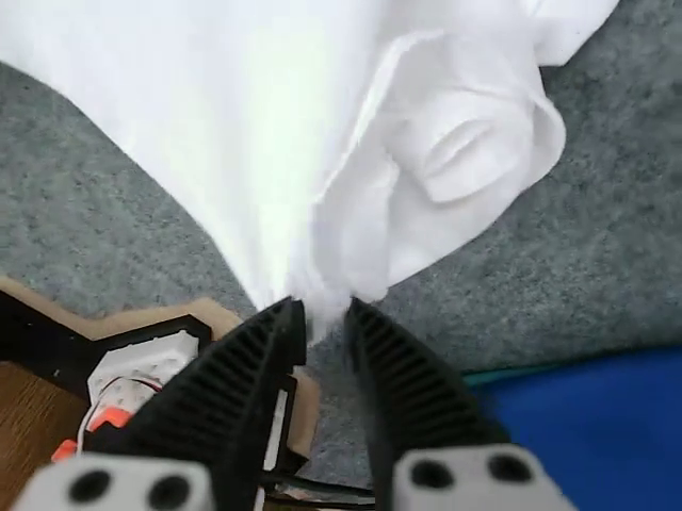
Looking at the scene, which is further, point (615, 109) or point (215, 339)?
point (215, 339)

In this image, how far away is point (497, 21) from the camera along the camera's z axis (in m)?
0.141

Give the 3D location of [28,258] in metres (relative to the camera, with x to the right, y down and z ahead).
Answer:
(-0.143, 0.004, 0.227)

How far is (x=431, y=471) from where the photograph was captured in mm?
77

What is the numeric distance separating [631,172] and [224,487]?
17.6cm

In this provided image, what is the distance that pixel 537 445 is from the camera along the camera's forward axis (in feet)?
0.671

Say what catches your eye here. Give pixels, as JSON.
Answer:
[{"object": "white shirt", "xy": [320, 137]}]

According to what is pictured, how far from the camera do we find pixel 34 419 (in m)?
0.267

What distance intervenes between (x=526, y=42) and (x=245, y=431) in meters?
0.132

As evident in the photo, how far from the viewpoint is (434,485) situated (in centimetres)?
7.6

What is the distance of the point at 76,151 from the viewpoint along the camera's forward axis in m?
0.196

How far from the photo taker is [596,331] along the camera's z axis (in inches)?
8.66

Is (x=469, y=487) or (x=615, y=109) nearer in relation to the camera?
(x=469, y=487)

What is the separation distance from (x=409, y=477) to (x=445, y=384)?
0.090 ft

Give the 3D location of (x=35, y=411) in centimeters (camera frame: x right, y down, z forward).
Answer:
(-16.5, 8.9, 26.6)

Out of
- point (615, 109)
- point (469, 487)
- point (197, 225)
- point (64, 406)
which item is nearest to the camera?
point (469, 487)

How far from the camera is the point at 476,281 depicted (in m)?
0.210

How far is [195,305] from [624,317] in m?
0.196
